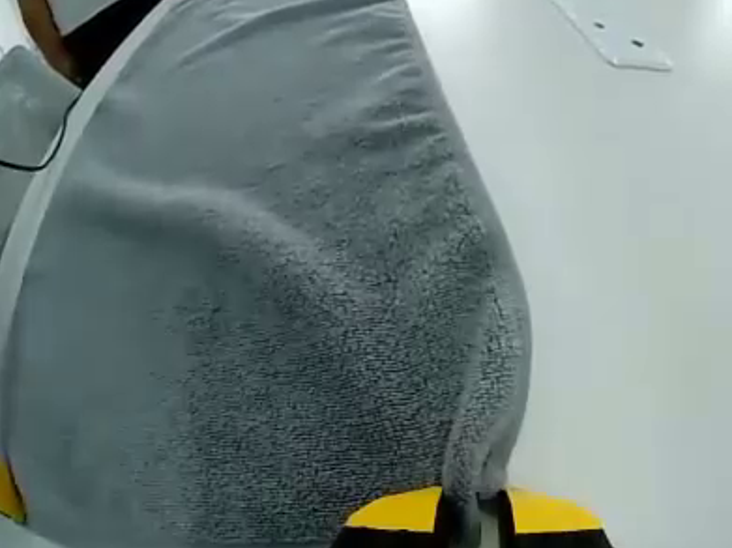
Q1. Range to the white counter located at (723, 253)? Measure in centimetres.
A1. 13

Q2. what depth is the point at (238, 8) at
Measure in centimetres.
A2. 36

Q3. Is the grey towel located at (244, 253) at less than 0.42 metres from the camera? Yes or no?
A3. Yes

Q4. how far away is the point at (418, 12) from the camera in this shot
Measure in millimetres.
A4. 270

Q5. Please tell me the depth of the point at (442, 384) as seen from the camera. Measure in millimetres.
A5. 127

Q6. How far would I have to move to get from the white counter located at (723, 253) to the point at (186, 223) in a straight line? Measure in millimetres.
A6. 265

